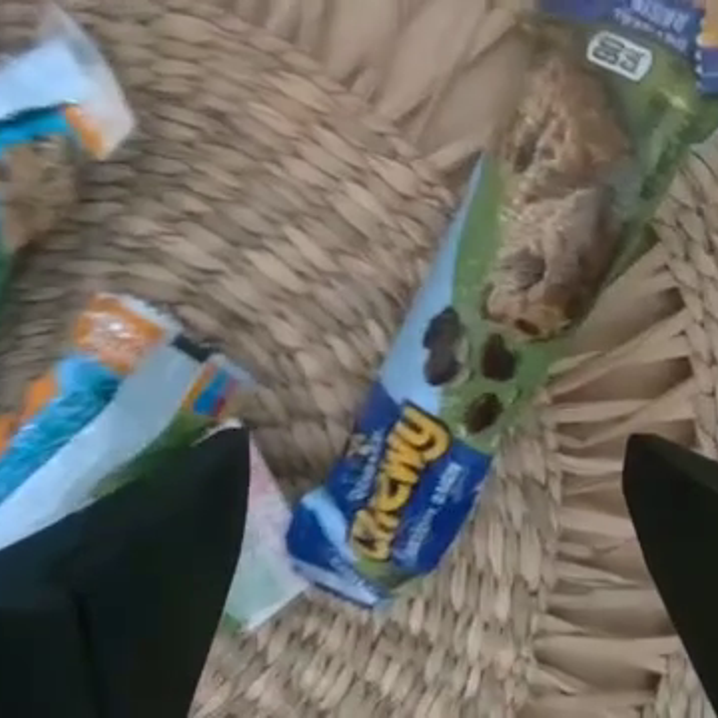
Which side would I find the green-wrapped Chewy bar @ (515, 328) on relative to my fingers, left or right? Answer in a sentence.
Answer:
To reach the green-wrapped Chewy bar @ (515, 328), the hand has to go right.
Along the gripper's pointing direction, would the green-wrapped Chewy bar @ (515, 328) lie beyond a 32 mm advance?
Answer:
No.
